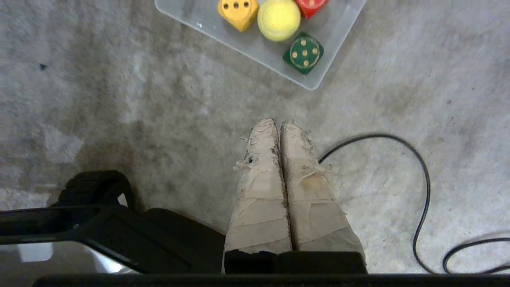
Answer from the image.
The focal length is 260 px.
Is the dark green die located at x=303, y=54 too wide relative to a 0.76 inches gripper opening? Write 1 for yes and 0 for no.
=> 1
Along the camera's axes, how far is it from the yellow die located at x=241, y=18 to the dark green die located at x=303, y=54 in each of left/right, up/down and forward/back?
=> Right 3.7 inches, down 2.0 inches, forward 0.4 inches
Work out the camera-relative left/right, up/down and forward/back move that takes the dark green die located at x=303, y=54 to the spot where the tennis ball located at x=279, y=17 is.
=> Left 1.5 inches, up 1.9 inches, back 0.6 inches
